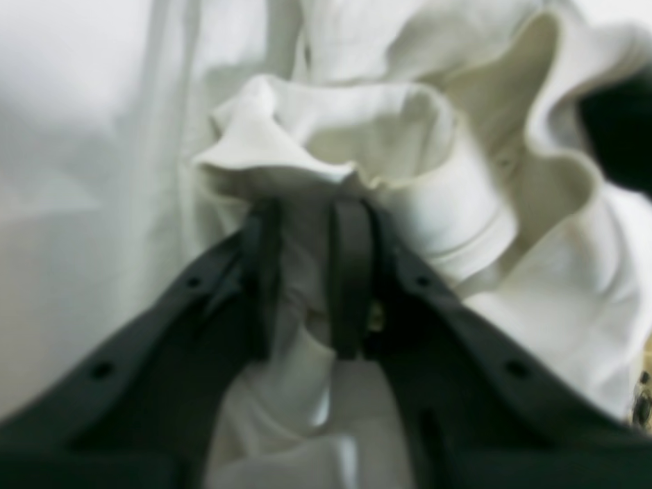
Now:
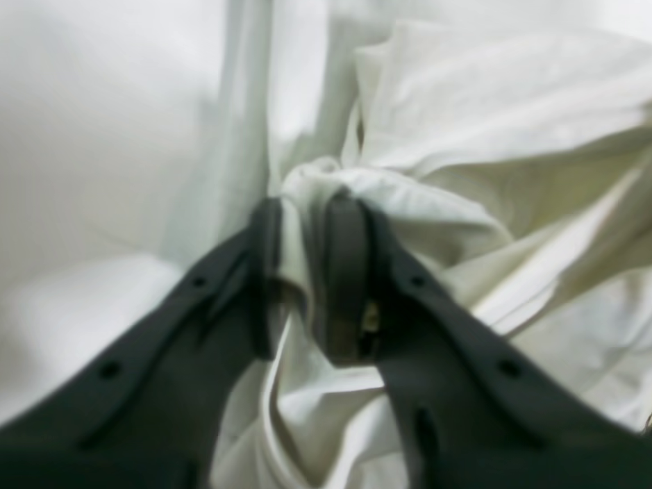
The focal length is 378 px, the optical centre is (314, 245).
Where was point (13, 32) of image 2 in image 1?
out of view
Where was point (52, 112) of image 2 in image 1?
out of view
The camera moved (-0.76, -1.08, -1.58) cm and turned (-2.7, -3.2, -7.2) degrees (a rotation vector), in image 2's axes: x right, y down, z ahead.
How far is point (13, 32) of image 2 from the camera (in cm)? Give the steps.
In image 1: out of view, so can't triangulate
Depth ≈ 8.8 cm
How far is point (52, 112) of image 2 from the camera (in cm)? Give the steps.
In image 1: out of view, so can't triangulate
Depth ≈ 9.5 cm
